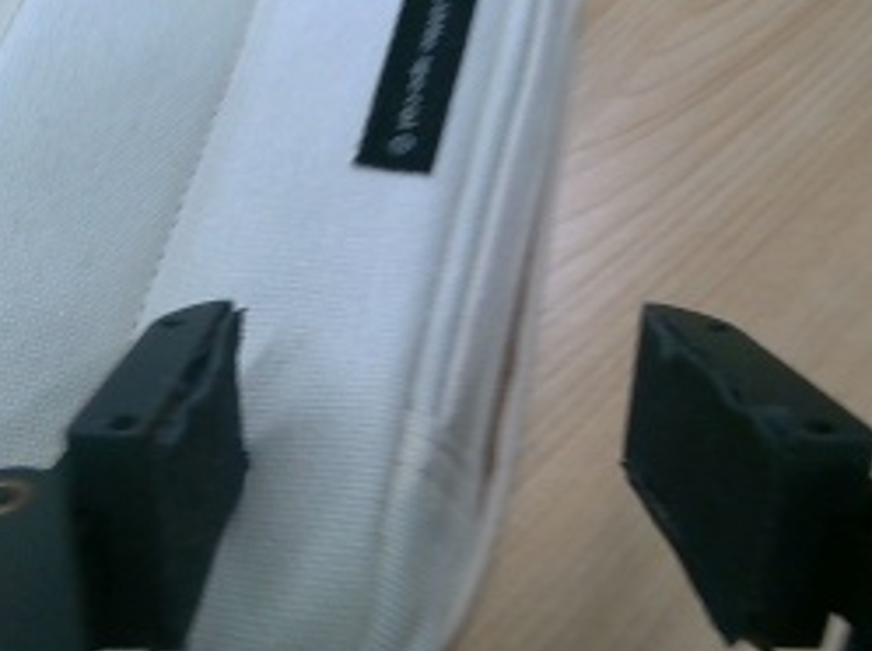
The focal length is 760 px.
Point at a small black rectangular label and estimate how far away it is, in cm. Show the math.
Pixel: (418, 71)
Opposite edges: (387, 63), (454, 83)
Size in the image = √((454 - 387)² + (83 - 63)²) = 70 px
Real size ≈ 1.6 cm
Distance = focal length · real size / size in the image = 760 · 1.6 / 70 = 17.4 cm
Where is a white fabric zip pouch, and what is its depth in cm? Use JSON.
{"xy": [173, 215], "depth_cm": 16.4}
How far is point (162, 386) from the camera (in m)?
0.085
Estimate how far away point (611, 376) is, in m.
0.154
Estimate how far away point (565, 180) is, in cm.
16.9
